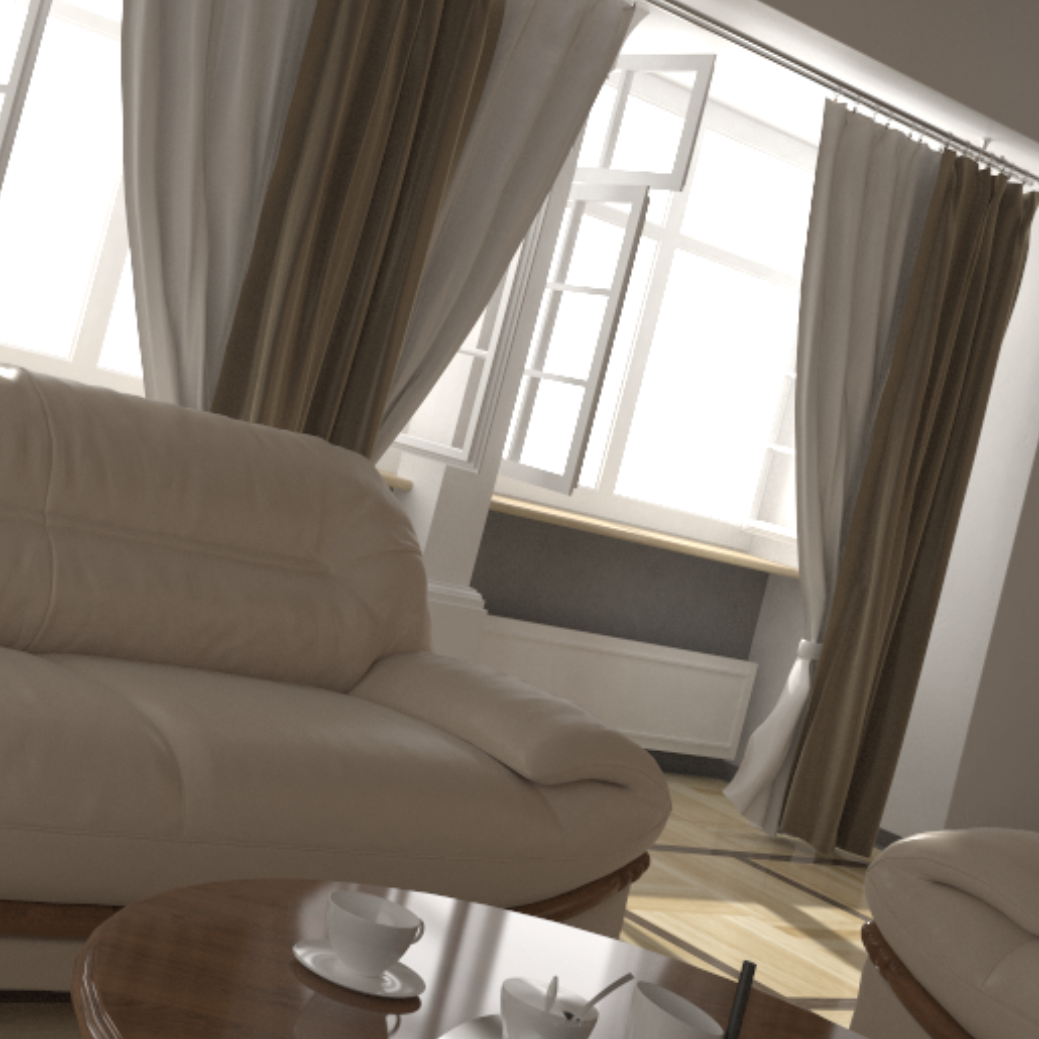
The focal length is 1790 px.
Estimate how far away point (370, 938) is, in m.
1.931
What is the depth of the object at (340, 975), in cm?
196.1
